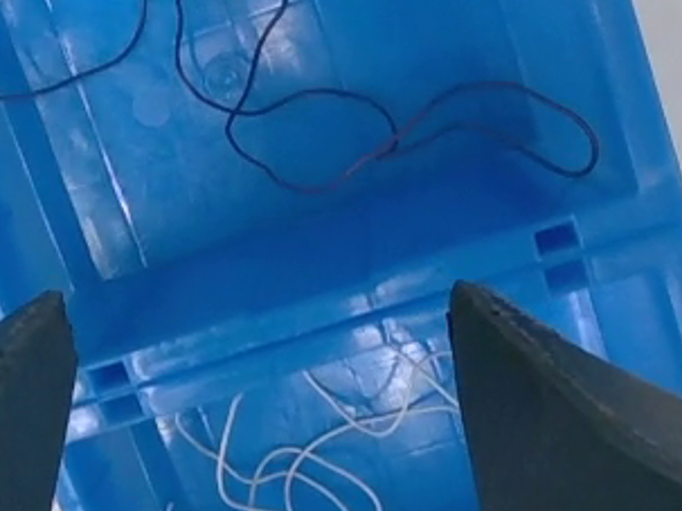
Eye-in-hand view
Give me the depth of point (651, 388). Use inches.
Approx. 4.0 in.
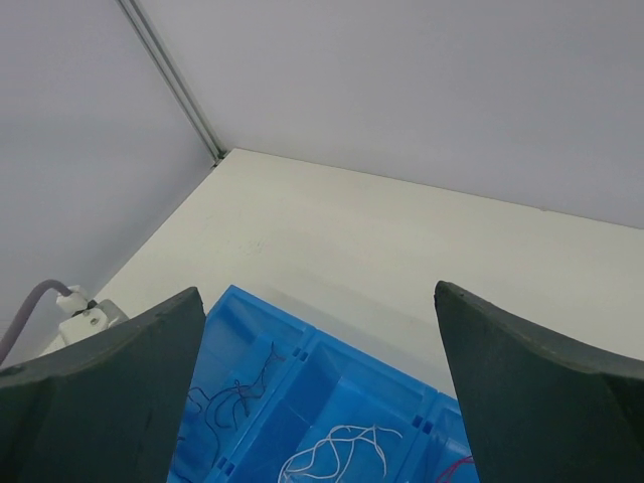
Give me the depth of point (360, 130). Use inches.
Approx. 27.5 in.
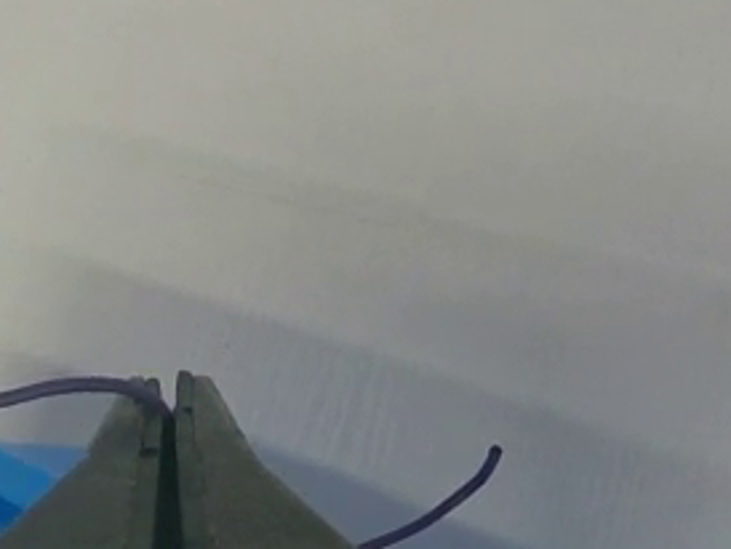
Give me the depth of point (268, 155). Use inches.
Approx. 15.3 in.
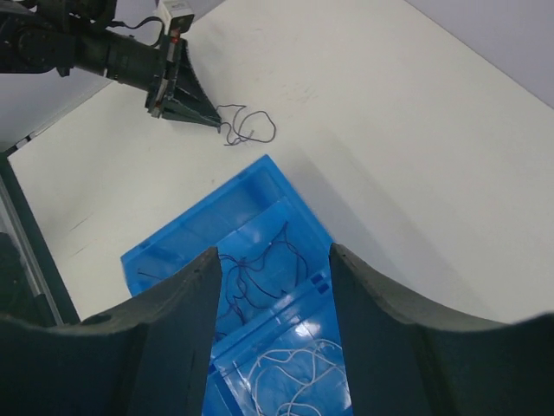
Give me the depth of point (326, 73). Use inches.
Approx. 21.0 in.
